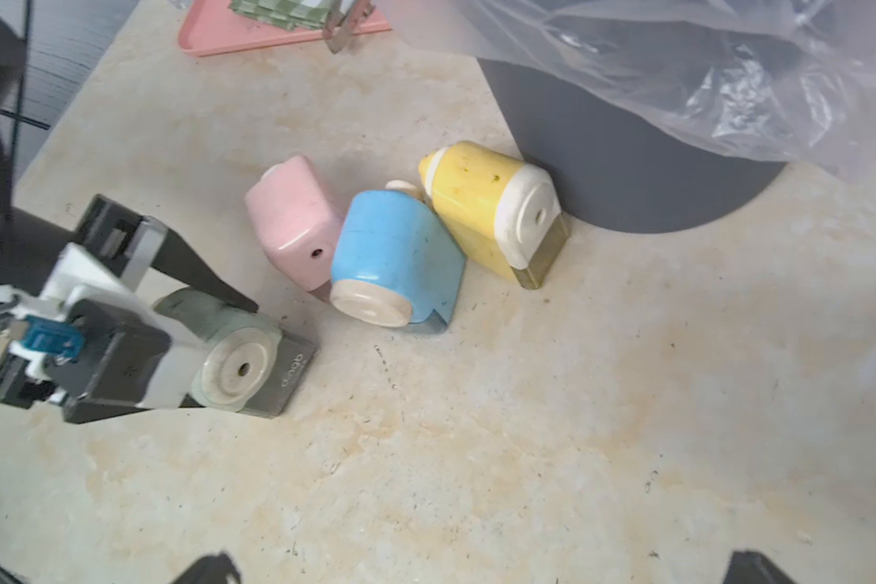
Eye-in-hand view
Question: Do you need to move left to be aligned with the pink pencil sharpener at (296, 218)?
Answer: Yes

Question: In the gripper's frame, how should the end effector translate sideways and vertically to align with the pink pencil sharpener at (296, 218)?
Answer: Left by 0.121 m, down by 0.038 m

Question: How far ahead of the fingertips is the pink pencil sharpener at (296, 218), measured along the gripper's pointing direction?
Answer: 0.246 m

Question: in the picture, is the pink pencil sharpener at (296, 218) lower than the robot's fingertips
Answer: No

